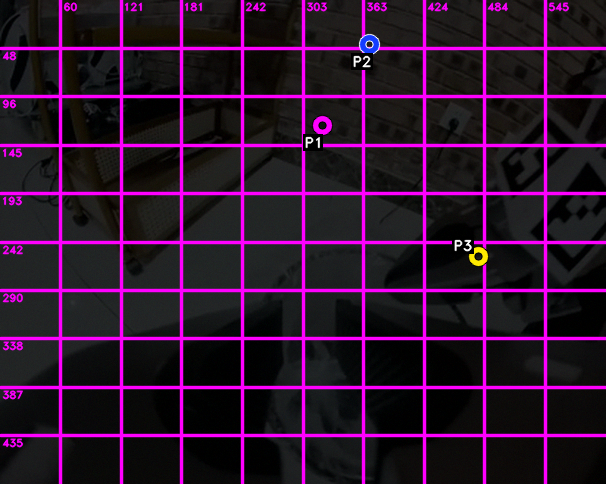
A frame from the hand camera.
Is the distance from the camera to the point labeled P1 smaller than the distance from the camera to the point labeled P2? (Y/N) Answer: N
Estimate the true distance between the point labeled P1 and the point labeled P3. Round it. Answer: Approximately 75 cm.
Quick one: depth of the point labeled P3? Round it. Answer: Somewhere near 14 cm.
